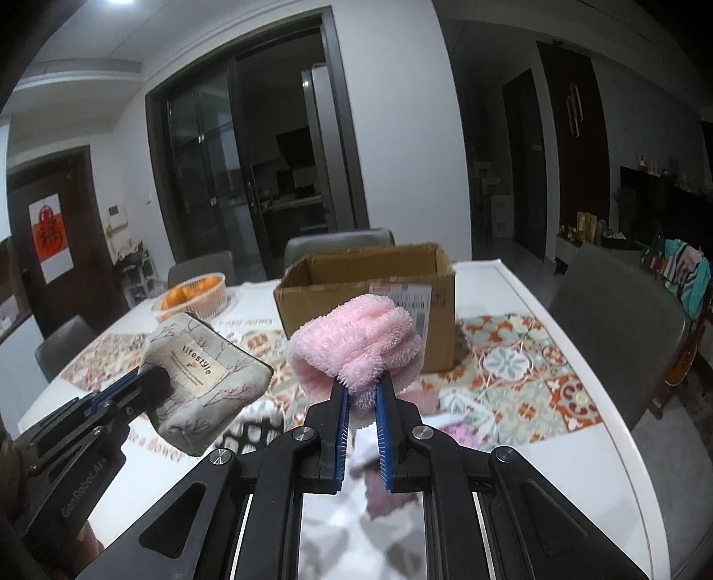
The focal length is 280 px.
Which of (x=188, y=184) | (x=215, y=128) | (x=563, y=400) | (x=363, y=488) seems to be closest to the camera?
(x=363, y=488)

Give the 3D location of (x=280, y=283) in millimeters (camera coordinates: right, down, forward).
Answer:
(-110, -33, 371)

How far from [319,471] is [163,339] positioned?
0.14m

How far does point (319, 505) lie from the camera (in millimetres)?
226

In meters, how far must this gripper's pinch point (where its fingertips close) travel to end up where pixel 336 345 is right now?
0.03

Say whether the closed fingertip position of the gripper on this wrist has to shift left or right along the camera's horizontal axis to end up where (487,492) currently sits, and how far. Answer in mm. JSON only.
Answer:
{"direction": "right", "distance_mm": 33}

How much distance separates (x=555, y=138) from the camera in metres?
1.60

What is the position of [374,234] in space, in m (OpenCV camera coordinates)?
(0.042, -0.216, 0.795)

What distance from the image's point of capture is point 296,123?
299.2 cm

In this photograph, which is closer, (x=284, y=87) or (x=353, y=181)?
(x=353, y=181)

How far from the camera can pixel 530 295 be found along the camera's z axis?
0.51 meters

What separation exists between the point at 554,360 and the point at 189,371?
452 millimetres

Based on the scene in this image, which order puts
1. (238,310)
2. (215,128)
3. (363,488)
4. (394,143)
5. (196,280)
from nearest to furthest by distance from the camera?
(363,488), (238,310), (196,280), (394,143), (215,128)

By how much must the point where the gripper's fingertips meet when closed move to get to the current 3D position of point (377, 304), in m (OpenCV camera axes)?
(0.007, -0.038, 0.006)

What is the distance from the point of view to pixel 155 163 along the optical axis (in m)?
1.44

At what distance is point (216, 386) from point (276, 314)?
507 millimetres

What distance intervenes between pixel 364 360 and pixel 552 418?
30.2 centimetres

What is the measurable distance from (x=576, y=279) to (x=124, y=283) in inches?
108.75

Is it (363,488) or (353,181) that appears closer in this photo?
(363,488)

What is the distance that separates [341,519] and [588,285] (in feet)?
1.88

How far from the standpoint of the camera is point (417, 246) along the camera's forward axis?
0.43m

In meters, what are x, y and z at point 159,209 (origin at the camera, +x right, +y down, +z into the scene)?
(-1.547, -0.753, 1.607)

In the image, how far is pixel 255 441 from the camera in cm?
26.3

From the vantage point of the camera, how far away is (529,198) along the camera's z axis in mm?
2562

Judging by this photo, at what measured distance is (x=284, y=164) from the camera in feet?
11.11

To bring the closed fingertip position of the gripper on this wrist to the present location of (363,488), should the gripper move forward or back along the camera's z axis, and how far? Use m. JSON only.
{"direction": "forward", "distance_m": 0.111}

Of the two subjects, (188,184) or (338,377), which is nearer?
(338,377)
